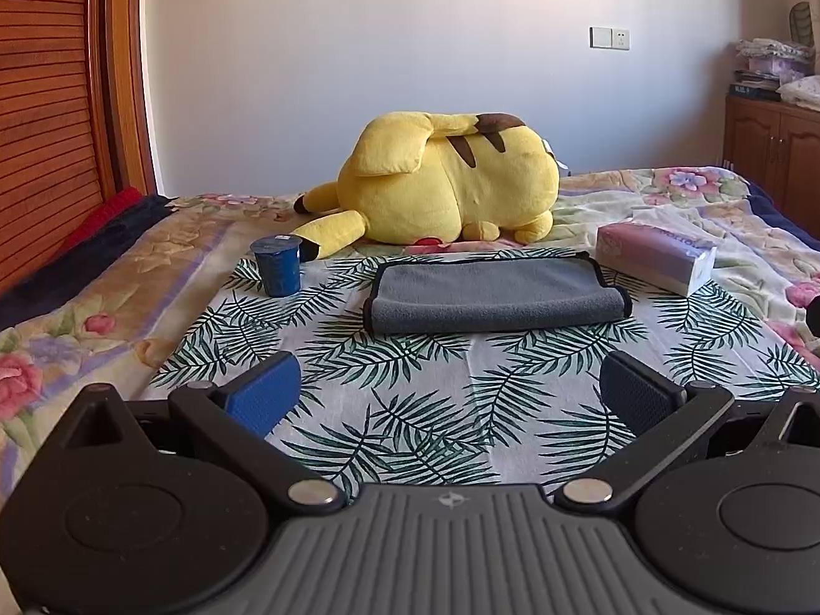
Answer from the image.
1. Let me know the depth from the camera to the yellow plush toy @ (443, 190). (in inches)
30 in
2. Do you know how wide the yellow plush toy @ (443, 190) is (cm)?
22 cm
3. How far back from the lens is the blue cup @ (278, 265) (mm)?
553 mm
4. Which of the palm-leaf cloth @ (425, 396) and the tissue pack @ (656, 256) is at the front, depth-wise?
The palm-leaf cloth
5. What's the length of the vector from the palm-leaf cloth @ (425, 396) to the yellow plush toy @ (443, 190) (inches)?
17 in
